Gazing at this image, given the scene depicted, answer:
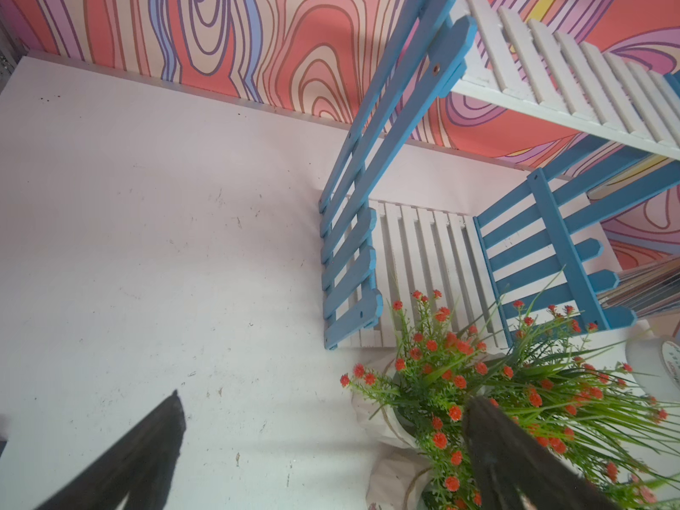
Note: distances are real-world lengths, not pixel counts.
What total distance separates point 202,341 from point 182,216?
15.5 centimetres

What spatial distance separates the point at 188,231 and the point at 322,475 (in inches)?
12.16

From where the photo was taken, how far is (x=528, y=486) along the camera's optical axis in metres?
0.070

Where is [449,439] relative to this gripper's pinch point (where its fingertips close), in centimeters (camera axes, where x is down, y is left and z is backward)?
(9.2, -9.5, -14.7)

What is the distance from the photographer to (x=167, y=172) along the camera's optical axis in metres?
0.373

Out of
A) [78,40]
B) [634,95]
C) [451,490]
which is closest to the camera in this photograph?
[451,490]

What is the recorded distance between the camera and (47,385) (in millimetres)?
252

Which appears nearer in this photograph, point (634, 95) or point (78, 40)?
point (634, 95)

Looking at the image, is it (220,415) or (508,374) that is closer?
(508,374)

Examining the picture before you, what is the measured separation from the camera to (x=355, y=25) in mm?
422

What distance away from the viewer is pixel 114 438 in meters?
0.256

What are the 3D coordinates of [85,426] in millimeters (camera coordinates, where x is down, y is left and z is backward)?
(150, 239, -251)

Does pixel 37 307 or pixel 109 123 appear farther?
pixel 109 123

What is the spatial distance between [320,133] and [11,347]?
0.470 m

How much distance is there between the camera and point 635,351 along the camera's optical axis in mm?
558

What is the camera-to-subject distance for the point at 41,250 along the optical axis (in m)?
0.288

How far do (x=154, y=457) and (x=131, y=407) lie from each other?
0.854 feet

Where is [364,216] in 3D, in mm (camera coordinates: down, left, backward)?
(-34, -22, -268)

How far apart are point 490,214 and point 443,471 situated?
41.5 cm

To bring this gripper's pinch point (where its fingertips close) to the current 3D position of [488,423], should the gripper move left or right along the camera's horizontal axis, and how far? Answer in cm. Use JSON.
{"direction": "right", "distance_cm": 4.8}

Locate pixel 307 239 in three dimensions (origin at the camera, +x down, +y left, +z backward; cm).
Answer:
(-2.1, 4.9, -41.0)

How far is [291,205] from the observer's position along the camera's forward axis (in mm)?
423

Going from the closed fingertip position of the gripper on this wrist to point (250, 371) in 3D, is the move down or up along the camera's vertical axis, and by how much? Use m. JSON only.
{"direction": "down", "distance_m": 0.075}

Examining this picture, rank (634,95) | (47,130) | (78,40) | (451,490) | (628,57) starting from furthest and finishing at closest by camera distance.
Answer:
(628,57), (78,40), (47,130), (634,95), (451,490)

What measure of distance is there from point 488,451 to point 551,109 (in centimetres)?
21.5

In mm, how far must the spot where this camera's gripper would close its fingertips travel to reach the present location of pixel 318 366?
266

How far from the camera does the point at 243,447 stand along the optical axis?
29.1 cm
